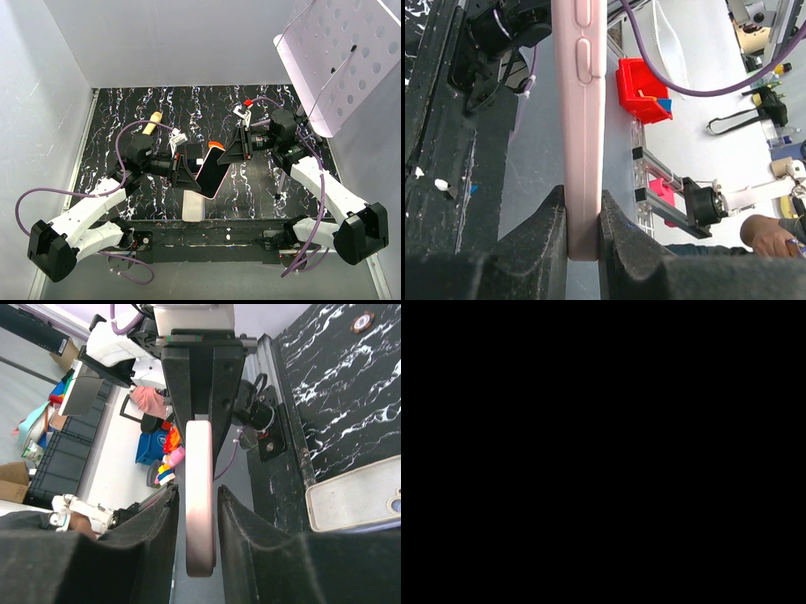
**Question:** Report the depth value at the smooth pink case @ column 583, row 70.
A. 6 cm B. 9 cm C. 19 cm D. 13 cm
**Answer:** B.

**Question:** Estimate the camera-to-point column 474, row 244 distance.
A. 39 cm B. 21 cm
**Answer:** A.

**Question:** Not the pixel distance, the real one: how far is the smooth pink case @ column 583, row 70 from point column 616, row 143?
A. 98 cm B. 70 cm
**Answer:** B.

